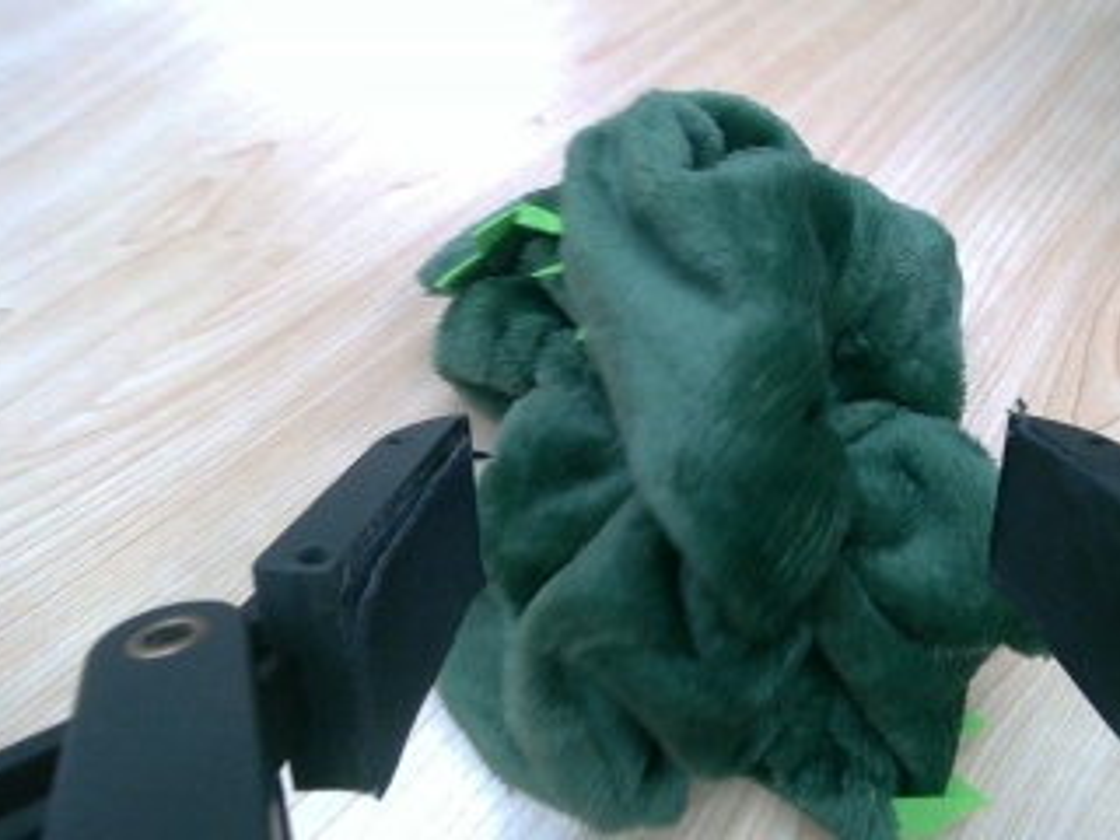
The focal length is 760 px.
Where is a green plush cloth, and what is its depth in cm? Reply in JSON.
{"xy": [736, 621], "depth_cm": 11.7}
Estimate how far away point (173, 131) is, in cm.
26.9
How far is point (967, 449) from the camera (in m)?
0.15
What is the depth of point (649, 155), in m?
0.14
